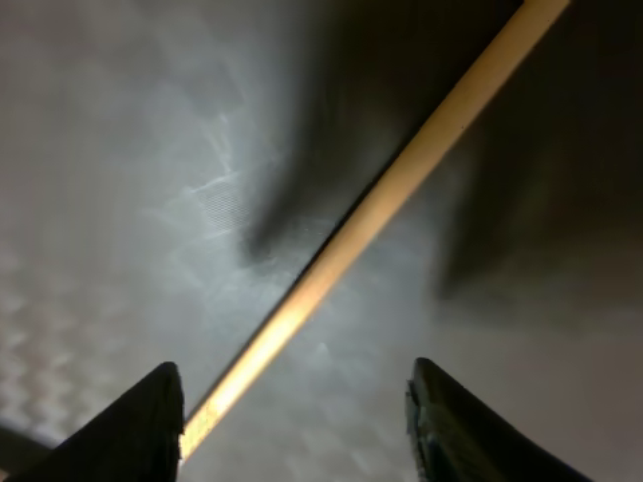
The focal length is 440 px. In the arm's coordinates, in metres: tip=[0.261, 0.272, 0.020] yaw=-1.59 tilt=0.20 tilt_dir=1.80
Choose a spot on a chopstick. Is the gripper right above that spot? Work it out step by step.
Chopstick: at (399, 182)
Going straight down, the gripper lands at: (307, 319)
Offset right in the image ≈ 0.019 m
Offset up in the image ≈ 0.041 m
Image right, in the arm's axes = (cos(yaw), sin(yaw)) = (cos(-1.59), sin(-1.59)) = (-0.019, -1.000)
Image up, in the arm's axes = (-sin(yaw), cos(yaw)) = (1.000, -0.019)
Move = offset right * image right + offset up * image up = 0.019 * (-0.019, -1.000) + 0.041 * (1.000, -0.019) = (0.041, -0.020) m
New position = tip + move = (0.261, 0.272) + (0.041, -0.020) = (0.302, 0.252) m
Length of the move = sqrt(0.041^2 + (-0.020)^2) = 0.046 m
Lined up (within 0.02 m)? 0.046 >= 0.02, so no
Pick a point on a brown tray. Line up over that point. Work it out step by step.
Brown tray: at (36, 201)
Going straight down, the gripper lands at: (307, 319)
Offset right in the image ≈ -0.078 m
Offset up in the image ≈ 0.028 m
Image right, in the arm's axes = (cos(yaw), sin(yaw)) = (cos(-1.59), sin(-1.59)) = (-0.019, -1.000)
Image up, in the arm's axes = (-sin(yaw), cos(yaw)) = (1.000, -0.019)
Move = offset right * image right + offset up * image up = -0.078 * (-0.019, -1.000) + 0.028 * (1.000, -0.019) = (0.029, 0.077) m
New position = tip + move = (0.261, 0.272) + (0.029, 0.077) = (0.290, 0.349) m
Length of the move = sqrt(0.029^2 + 0.077^2) = 0.082 m
Lined up already (within 0.02 m)? 0.082 >= 0.02, so no
